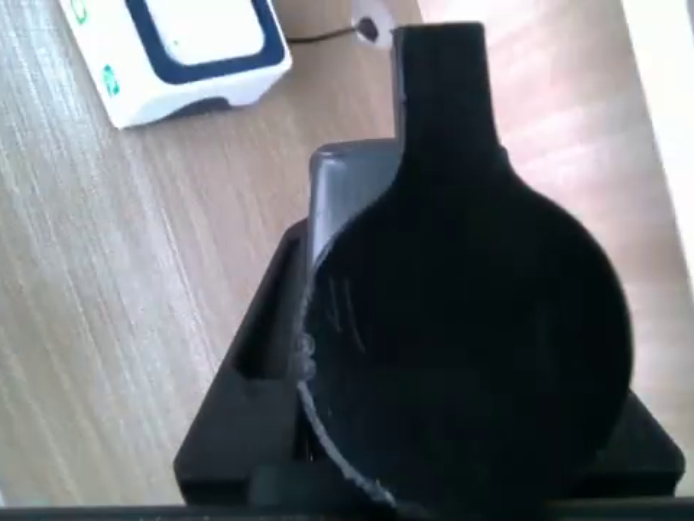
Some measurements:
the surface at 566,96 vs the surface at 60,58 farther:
The surface at 566,96
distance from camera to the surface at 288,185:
38.4 centimeters
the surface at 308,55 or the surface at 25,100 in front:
The surface at 25,100
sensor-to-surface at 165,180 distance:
32.3 centimeters
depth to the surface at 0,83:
27.1 centimeters
